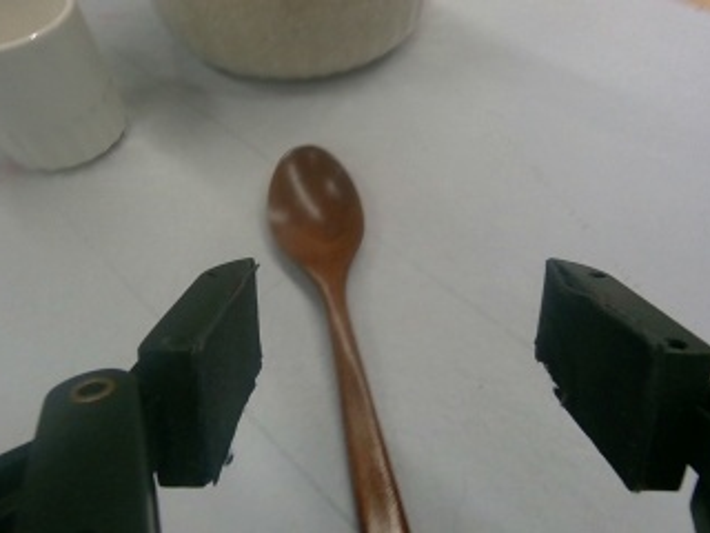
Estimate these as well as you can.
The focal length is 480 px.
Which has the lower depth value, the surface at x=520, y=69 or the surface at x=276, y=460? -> The surface at x=276, y=460.
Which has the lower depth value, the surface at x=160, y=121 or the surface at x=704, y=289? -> The surface at x=704, y=289.
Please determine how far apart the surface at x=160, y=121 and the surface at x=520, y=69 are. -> 214 millimeters.
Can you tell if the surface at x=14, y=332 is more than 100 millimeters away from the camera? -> Yes.
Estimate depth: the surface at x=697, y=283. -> 207 millimeters.
